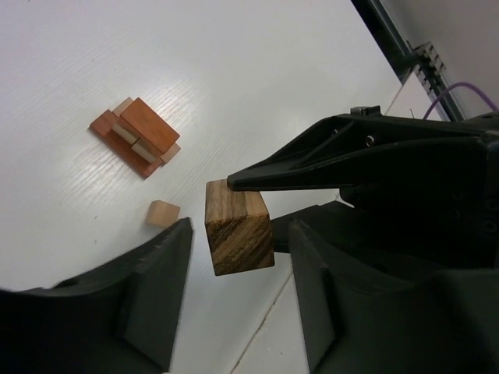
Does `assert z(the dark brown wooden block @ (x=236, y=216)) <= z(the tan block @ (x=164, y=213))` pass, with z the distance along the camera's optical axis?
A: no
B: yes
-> B: yes
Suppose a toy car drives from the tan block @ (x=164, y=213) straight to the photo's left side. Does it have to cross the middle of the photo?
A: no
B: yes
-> A: no
